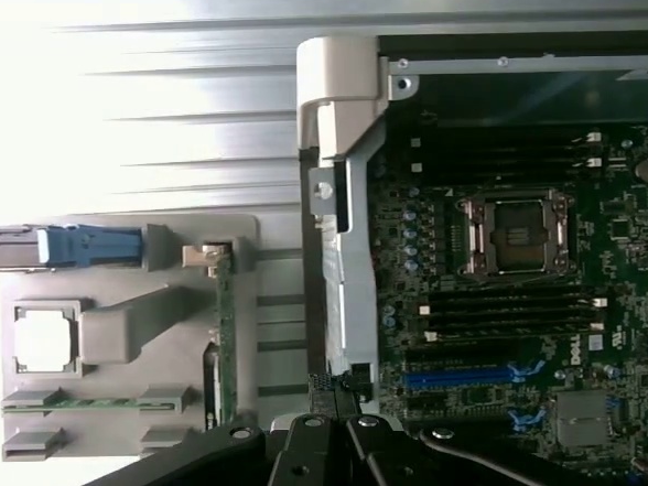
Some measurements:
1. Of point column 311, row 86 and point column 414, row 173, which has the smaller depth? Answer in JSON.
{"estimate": "point column 311, row 86"}
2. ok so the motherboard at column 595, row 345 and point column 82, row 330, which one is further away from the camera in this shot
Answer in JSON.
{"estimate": "motherboard at column 595, row 345"}
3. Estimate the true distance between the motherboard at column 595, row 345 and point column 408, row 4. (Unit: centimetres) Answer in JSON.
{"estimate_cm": 33.6}
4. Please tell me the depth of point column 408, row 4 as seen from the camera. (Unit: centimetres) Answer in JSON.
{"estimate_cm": 38.1}
